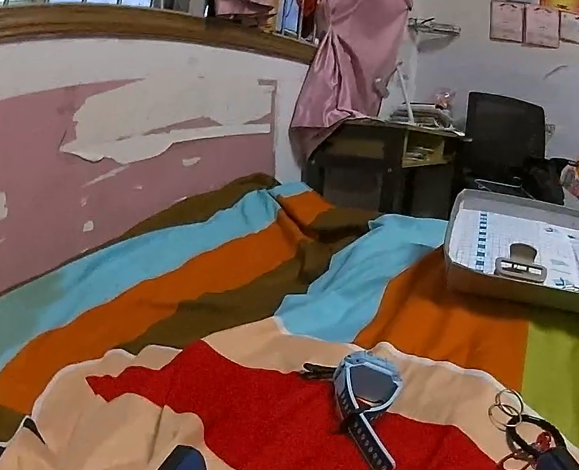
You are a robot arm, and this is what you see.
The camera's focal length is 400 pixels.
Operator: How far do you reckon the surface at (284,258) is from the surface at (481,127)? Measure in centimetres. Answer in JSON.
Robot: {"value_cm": 154.7}
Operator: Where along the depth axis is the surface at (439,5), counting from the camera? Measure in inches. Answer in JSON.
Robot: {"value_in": 81.4}
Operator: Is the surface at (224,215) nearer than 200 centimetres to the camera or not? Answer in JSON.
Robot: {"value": true}
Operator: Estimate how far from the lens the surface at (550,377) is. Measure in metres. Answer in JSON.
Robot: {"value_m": 0.305}
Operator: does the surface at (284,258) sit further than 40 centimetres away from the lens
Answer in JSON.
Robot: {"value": true}
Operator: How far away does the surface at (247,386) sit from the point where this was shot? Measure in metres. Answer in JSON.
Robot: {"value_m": 0.326}
